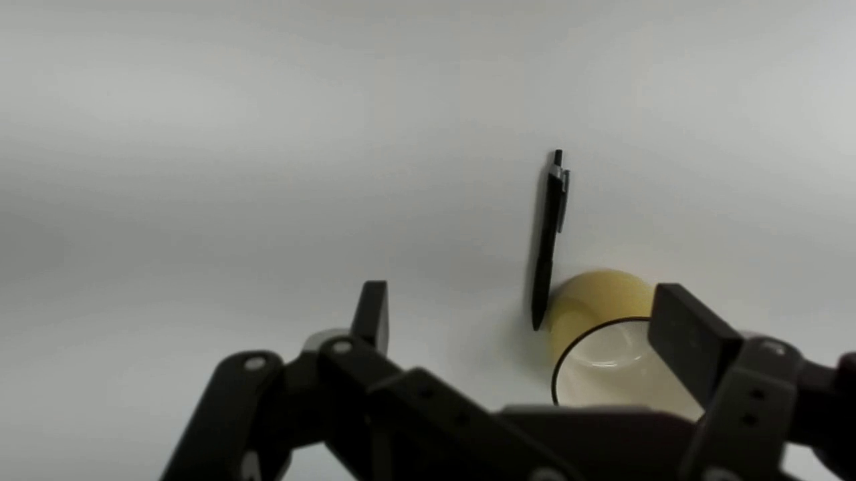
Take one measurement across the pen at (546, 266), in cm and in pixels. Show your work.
Actual size ≈ 13.9 cm
Endpoints: (538, 328), (561, 152)
Size in pixels = √((561 - 538)² + (328 - 152)²) = 177 px
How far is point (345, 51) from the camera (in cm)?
33.4
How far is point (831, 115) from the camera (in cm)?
31.7
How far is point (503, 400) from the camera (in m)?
0.422
